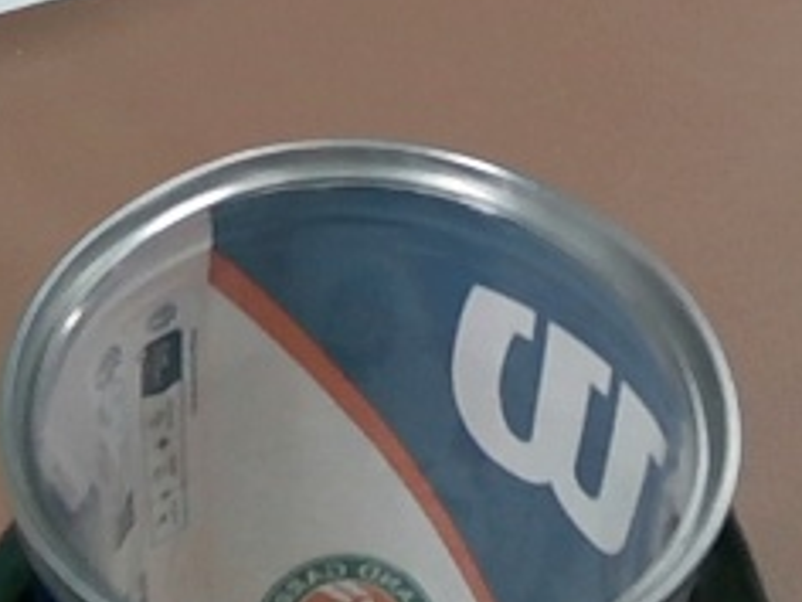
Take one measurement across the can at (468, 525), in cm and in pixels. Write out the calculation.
True span ~ 6.9 cm
Opposite edges: (18, 525), (722, 525)
Span in pixels = 722 - 18 = 704 px
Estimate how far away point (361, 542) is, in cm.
18.6
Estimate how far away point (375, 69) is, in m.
0.516
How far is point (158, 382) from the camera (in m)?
0.166
